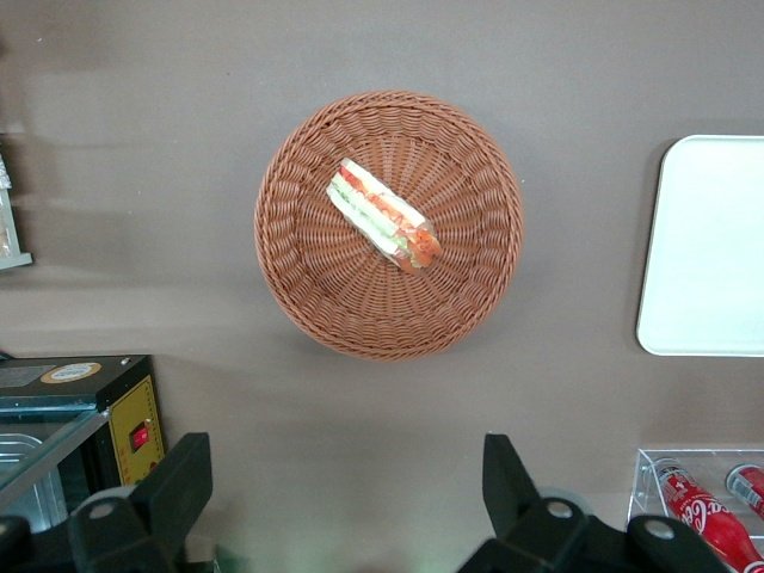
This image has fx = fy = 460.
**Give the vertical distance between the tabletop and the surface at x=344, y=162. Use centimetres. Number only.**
2.1

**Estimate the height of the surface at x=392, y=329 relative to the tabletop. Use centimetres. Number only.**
2.4

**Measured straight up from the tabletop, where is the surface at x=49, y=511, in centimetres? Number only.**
14.5

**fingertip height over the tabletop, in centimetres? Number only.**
41.3

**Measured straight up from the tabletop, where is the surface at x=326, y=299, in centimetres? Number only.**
1.7

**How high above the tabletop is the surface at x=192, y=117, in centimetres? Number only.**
0.0

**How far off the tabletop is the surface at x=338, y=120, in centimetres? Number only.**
4.3

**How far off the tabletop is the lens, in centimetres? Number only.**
55.9

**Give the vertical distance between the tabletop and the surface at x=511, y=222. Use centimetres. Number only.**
5.3

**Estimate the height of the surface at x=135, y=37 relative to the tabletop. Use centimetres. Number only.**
0.0

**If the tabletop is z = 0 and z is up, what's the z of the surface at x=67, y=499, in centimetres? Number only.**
12.7

